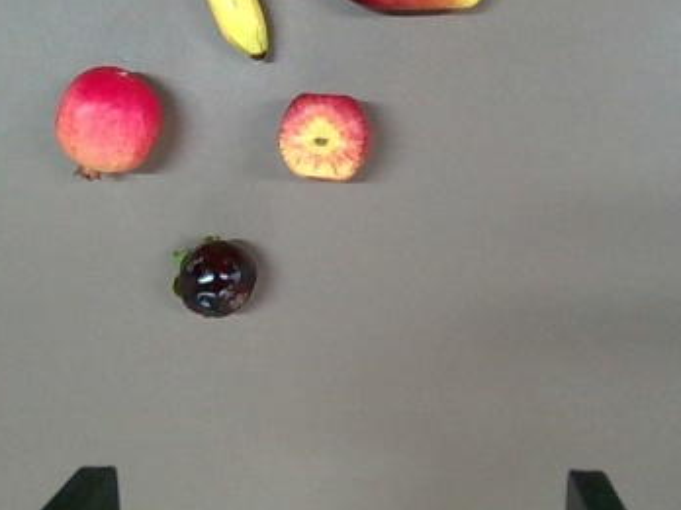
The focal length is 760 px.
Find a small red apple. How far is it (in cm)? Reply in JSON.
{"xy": [325, 131], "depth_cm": 54.3}
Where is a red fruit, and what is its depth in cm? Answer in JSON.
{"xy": [112, 108], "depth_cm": 54.2}
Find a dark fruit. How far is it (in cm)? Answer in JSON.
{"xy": [216, 278], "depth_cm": 57.5}
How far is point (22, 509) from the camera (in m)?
0.660
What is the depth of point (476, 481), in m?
0.649
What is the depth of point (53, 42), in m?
0.598
